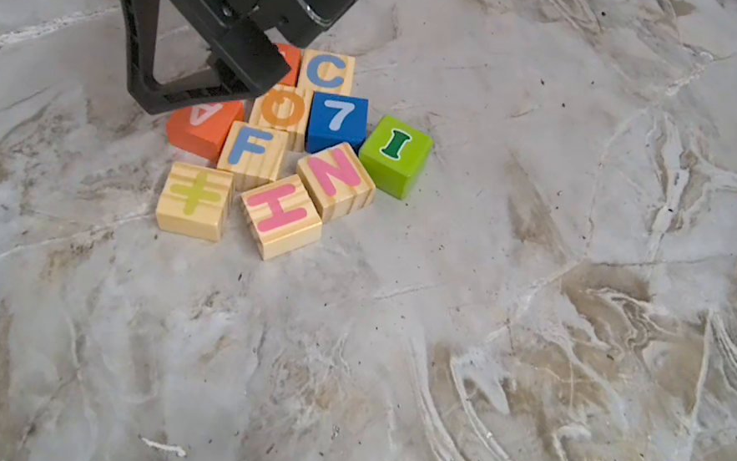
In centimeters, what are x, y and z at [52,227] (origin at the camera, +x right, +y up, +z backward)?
(-14.8, 0.1, -25.4)

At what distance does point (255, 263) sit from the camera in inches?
10.27

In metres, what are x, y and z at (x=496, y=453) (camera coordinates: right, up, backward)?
(0.051, -0.084, -0.235)

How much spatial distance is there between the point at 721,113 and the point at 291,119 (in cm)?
26.8

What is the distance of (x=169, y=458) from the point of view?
214 mm

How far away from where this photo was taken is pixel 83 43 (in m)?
0.32

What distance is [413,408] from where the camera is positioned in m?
0.24

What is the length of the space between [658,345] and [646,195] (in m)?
0.08

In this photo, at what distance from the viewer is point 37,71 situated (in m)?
0.30

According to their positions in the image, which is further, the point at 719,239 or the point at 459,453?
the point at 719,239

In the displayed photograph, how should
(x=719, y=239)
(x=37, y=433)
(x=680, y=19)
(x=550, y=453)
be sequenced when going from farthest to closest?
(x=680, y=19)
(x=719, y=239)
(x=550, y=453)
(x=37, y=433)

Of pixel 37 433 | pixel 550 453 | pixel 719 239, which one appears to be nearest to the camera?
pixel 37 433

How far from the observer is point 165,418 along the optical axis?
22.0 cm

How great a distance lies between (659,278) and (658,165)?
2.84 inches

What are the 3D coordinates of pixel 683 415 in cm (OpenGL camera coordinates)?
(13.6, -7.5, -25.7)

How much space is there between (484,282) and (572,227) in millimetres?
61

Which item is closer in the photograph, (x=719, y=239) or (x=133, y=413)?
(x=133, y=413)

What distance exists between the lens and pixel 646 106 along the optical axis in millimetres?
355

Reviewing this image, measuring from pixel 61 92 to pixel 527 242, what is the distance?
0.26 m

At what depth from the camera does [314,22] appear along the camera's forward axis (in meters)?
0.17

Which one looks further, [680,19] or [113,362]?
[680,19]

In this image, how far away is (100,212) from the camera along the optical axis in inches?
10.31

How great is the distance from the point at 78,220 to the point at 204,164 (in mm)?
65
